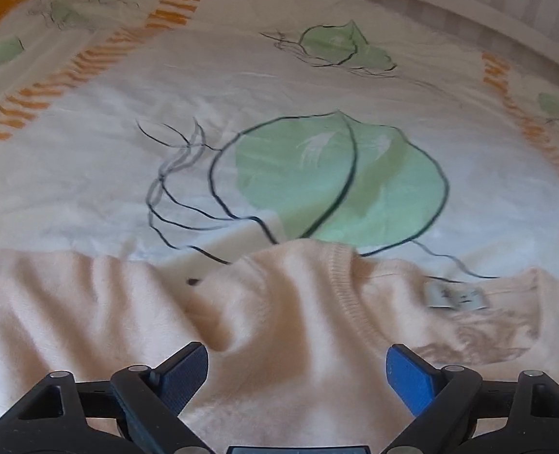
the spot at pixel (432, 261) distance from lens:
26.6cm
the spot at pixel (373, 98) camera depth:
53.3cm
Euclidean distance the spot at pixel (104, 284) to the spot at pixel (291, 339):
12.0cm
